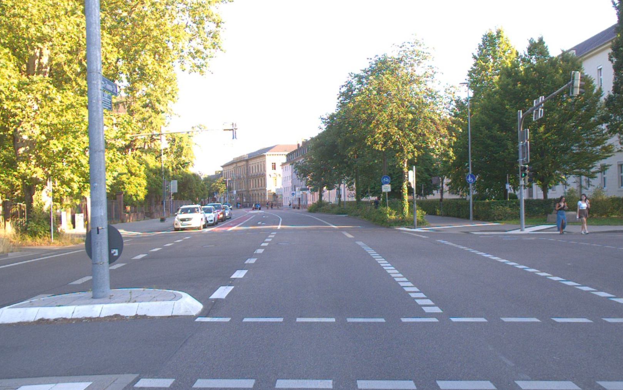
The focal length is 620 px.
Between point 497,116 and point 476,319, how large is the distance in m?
34.0

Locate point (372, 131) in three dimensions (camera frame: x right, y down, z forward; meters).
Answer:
(3.68, -3.63, 37.55)

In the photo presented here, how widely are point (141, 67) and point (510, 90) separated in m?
22.4

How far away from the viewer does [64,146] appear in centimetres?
2916

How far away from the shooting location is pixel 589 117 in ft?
122

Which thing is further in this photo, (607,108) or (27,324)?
(607,108)

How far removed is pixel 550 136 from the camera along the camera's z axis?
121 ft

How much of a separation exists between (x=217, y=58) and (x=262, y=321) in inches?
1158

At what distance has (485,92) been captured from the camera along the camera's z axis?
1662 inches

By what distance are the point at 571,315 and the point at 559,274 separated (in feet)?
16.2

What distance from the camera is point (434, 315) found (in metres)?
8.54

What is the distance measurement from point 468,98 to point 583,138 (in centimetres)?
828

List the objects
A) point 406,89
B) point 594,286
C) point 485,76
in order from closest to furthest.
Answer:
point 594,286, point 406,89, point 485,76

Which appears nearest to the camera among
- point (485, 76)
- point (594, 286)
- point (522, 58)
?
point (594, 286)

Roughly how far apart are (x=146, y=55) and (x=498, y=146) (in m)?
22.3

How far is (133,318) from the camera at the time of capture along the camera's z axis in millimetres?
8544

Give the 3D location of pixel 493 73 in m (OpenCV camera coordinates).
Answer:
(12.70, -8.07, 43.01)

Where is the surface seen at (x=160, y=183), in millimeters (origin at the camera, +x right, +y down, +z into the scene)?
(-17885, -1319, 74681)

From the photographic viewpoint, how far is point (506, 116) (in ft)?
130

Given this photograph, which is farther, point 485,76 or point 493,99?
point 485,76

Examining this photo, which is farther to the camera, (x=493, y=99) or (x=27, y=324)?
(x=493, y=99)

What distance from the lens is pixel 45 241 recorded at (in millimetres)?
29705

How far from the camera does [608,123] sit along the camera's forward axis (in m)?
37.2
